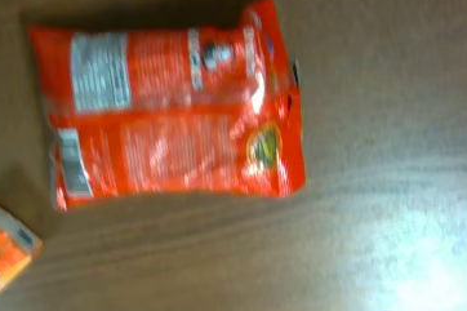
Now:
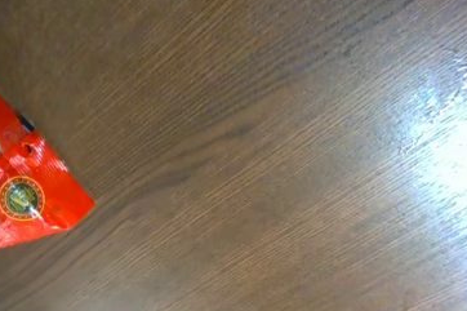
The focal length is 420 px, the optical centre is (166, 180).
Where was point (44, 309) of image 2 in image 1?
[173, 270]
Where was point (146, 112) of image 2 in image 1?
[409, 115]
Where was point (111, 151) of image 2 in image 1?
[352, 137]
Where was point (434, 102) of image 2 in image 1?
out of view
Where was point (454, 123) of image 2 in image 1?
out of view
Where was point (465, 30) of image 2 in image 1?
out of view
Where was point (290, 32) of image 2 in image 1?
out of view
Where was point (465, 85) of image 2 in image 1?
out of view
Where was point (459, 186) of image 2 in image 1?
out of view
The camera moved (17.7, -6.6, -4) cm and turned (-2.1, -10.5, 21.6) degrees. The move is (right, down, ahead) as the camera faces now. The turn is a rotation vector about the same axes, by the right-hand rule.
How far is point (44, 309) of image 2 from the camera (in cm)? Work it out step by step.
Same point in image 1: (173, 270)
Lens distortion: small
Corrected for the turn = (173, 270) rotated by (2.1, 10.5, -21.6) degrees = (280, 233)
Disparity in x = 280 - 44 = 236 px
Pixels from centre = 280 - 166 = 114 px
Depth = (focal length * move right - pixels from centre * move ahead) / disparity = (420 * 17.7 - 114 * (-4)) / 236 = (7434 - (-456)) / 236 = 7890 / 236 = 33.4 cm
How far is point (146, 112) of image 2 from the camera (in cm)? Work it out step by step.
Same point in image 1: (409, 115)
Lens distortion: small
Corrected for the turn = (409, 115) rotated by (2.1, 10.5, -21.6) degrees = (474, -23)
Disparity in x = 474 - 146 = 328 px
Pixels from centre = 474 - 166 = 308 px
Depth = (focal length * move right - pixels from centre * move ahead) / disparity = (420 * 17.7 - 308 * (-4)) / 328 = (7434 - (-1232)) / 328 = 8666 / 328 = 26.4 cm
